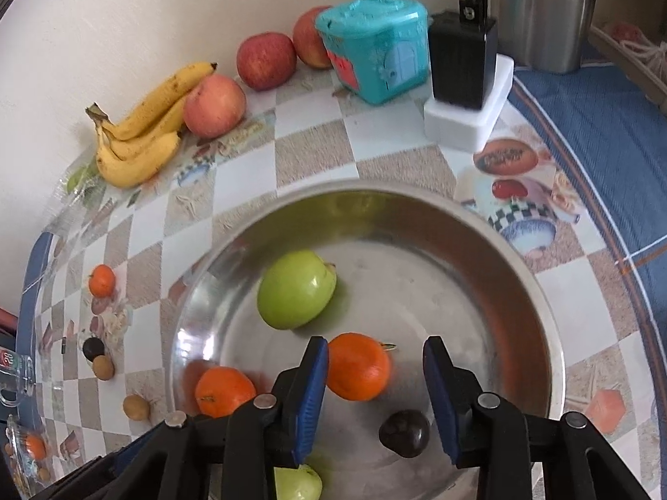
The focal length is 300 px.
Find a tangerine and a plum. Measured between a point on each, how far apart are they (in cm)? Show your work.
Tangerine: pixel (358, 366), depth ≈ 14.1 cm
Plum: pixel (403, 426), depth ≈ 13.5 cm
Offset across the image ≈ 3.8 cm
Depth offset = 14.1 − 13.5 = 0.6 cm
Straight-line distance = √(offset across the image² + depth offset²) = √(3.8² + 0.6²) = 3.8 cm
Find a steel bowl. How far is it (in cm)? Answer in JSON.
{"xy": [531, 284], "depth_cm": 13.3}
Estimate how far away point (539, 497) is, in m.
0.116
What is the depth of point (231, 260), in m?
0.182
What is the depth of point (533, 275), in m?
0.134
